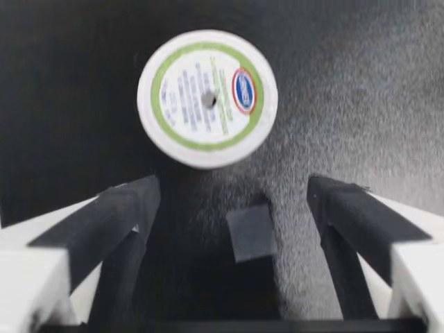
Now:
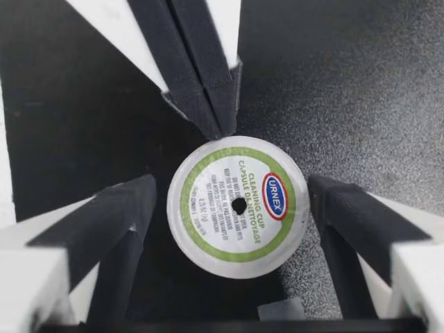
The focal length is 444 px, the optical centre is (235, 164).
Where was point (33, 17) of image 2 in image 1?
out of view
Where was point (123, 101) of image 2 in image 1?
[96, 9]
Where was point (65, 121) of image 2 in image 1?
[36, 26]
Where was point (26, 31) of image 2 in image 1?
out of view
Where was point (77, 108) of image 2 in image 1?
[49, 14]
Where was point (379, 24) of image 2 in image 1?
out of view
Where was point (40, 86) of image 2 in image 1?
out of view
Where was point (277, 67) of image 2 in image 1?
out of view
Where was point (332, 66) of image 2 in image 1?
out of view
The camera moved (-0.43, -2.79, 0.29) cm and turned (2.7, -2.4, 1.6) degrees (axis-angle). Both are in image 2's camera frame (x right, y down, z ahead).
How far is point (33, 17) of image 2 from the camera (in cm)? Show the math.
Match in image 1: out of view, so can't triangulate
Depth by eye ≈ 19.5 cm
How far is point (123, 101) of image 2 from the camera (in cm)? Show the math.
Match in image 1: (96, 9)
Lens distortion: small
With the camera's turn undone = (96, 9) rotated by (-2.7, 2.4, -1.6) degrees = (114, 37)
Shift in y = 37 − 101 = -64 px
Pixels from centre = 37 − 164 = -127 px
Depth = (focal length × move down − pixels from centre × move ahead) / shift = (444 × (-2.79) − (-127) × 0.29) / (-64) = (-1238.76 − (-36.83)) / (-64) = -1201.93 / (-64) = 18.8 cm
